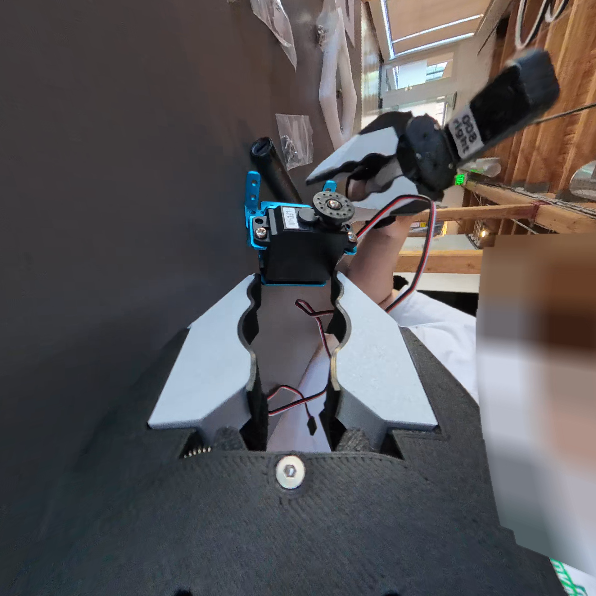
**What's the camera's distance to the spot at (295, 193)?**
~203mm

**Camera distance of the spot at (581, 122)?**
~3210mm

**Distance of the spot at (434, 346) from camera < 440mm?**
Yes

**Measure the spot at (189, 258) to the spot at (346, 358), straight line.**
~93mm

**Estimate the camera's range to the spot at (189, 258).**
~127mm

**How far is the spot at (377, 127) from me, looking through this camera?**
~227mm

